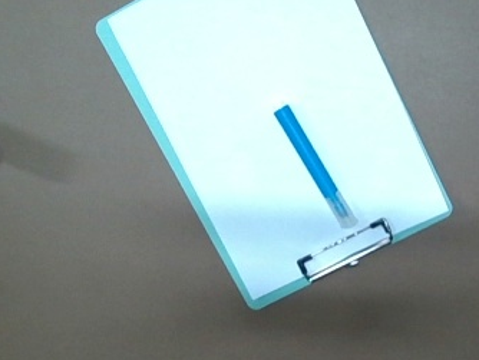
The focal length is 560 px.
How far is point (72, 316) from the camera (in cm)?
56.4
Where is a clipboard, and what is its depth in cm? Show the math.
Location: (257, 33)
Edge pixels: (173, 167), (380, 57)
Span in the image = sqrt((380 - 173)**2 + (167 - 57)**2) = 234 px
Physical span ~ 22.0 cm
Depth = focal length * physical span / span in the image = 560 * 22.0 / 234 = 52.6 cm
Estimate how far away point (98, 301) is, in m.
0.560
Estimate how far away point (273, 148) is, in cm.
52.4
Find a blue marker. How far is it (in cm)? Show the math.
Location: (293, 128)
Edge pixels: (281, 109), (350, 225)
Span in the image = sqrt((350 - 281)**2 + (225 - 109)**2) = 135 px
Physical span ~ 12.6 cm
Depth = focal length * physical span / span in the image = 560 * 12.6 / 135 = 52.3 cm
